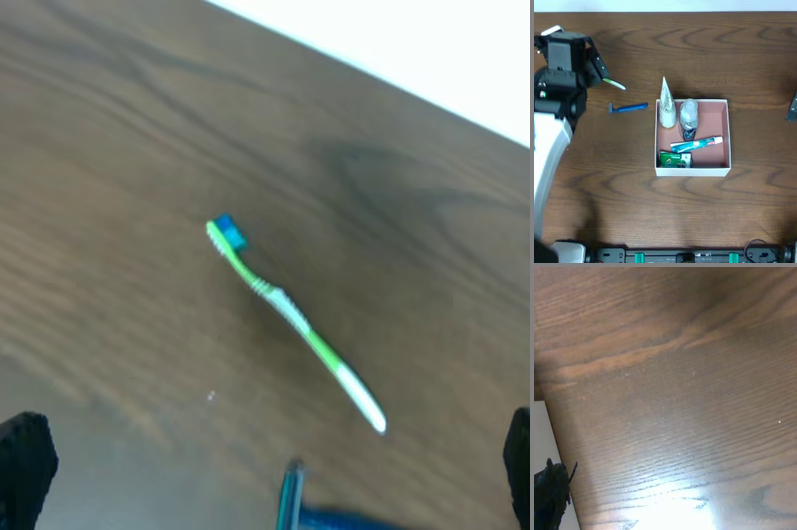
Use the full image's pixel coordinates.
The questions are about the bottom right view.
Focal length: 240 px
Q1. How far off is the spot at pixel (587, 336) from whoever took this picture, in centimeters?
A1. 30.3 cm, roughly.

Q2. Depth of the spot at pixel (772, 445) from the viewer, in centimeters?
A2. That's 26.7 cm.

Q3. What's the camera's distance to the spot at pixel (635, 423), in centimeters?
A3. 29.4 cm.

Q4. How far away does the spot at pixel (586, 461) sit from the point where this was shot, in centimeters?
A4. It's roughly 30.4 cm from the lens.

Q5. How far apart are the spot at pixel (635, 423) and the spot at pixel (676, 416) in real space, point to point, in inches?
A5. approx 2.0 in

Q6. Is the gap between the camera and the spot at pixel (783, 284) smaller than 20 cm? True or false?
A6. false

